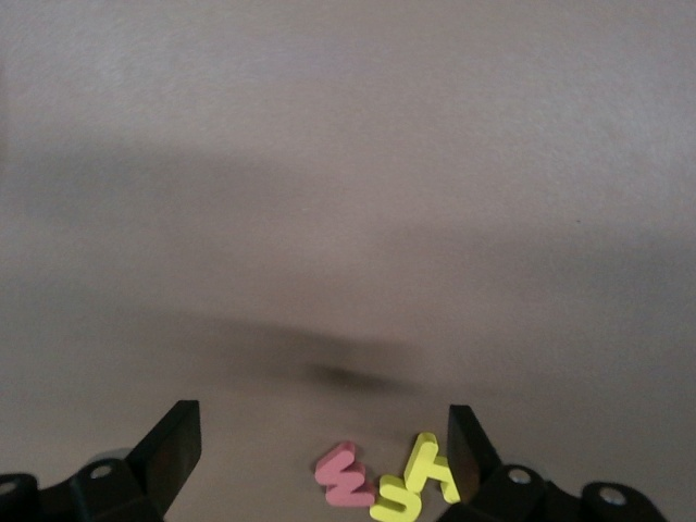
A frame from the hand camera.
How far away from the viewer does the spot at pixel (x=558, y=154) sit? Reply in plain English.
It's 17.6 cm away.

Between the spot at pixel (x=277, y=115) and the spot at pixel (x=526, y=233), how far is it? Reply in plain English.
Looks like 11.9 cm.

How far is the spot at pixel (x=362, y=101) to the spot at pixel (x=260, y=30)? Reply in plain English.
5.0 cm

